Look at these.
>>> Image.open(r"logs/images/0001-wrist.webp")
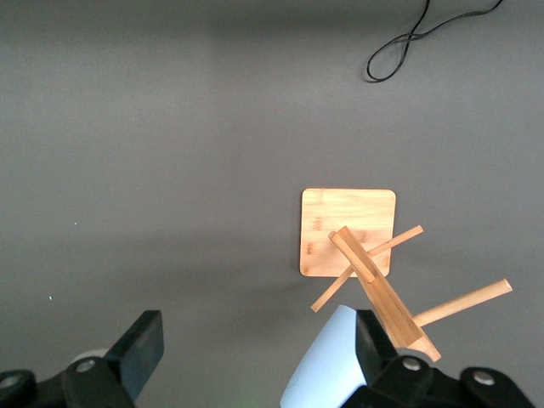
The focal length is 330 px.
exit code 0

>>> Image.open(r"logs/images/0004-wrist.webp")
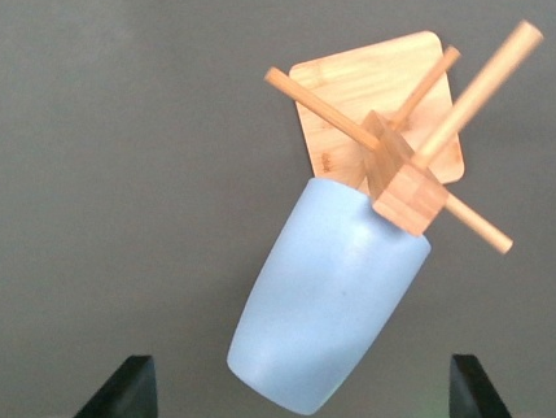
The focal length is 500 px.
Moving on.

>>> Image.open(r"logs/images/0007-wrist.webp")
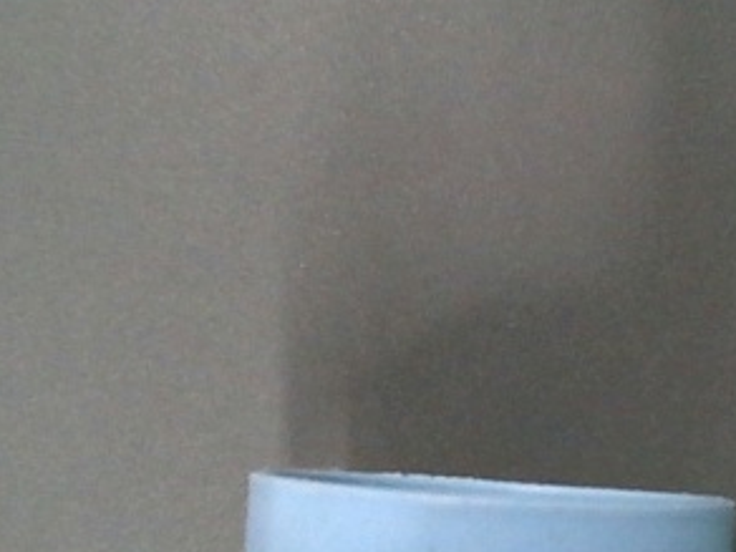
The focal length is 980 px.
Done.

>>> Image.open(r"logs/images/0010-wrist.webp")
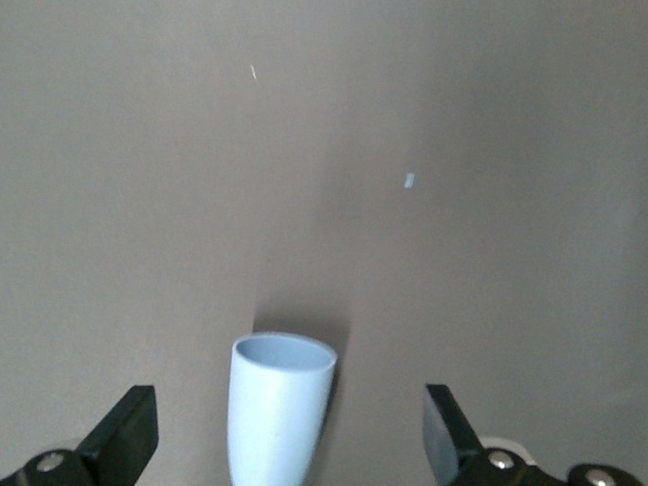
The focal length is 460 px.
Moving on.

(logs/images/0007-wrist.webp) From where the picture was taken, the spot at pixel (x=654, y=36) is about 18.9 centimetres away.
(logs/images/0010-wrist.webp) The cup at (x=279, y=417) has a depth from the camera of 31.9 centimetres.
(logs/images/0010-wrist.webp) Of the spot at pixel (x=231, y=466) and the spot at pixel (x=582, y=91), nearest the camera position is the spot at pixel (x=231, y=466).
